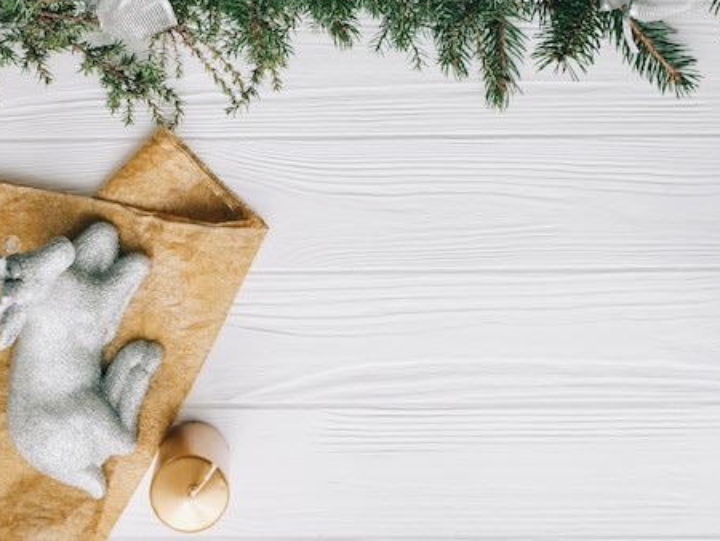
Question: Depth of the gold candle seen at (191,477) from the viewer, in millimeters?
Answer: 560 mm

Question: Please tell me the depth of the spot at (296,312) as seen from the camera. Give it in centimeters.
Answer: 60.9 cm

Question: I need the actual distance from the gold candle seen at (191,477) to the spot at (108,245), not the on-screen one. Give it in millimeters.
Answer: 136 mm

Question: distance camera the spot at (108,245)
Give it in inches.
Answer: 22.8 in

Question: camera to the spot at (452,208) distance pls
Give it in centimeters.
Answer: 60.6 cm

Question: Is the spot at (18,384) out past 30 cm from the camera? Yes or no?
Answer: Yes

